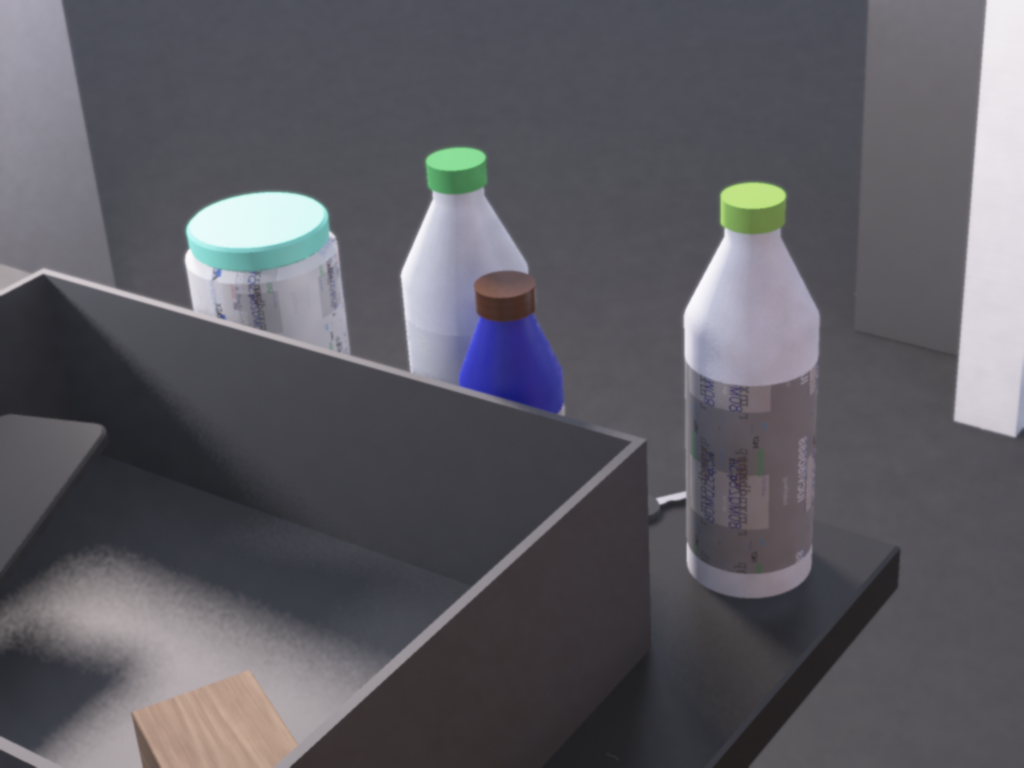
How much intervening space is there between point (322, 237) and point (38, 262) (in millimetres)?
1939

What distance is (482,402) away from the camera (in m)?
0.835

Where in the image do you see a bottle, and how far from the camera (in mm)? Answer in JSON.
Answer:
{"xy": [751, 406], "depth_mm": 826}

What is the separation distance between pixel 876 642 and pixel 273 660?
141.5 cm

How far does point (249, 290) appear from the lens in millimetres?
971

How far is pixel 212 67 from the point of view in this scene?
13.863 ft

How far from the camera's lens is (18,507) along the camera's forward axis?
863mm

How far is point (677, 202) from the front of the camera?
3349 millimetres

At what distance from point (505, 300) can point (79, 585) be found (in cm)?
28.7

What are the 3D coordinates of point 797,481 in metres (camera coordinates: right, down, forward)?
(0.141, 0.048, 0.856)

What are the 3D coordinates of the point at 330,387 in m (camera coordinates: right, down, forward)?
(-0.094, 0.002, 0.893)

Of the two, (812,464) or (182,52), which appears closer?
(812,464)

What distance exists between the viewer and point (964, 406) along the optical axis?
8.384 feet

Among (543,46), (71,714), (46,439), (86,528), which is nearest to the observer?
(71,714)

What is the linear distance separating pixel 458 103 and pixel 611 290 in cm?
103.3

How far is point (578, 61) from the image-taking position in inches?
161.69

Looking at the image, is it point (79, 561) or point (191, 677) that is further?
point (79, 561)

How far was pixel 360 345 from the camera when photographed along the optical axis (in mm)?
2906
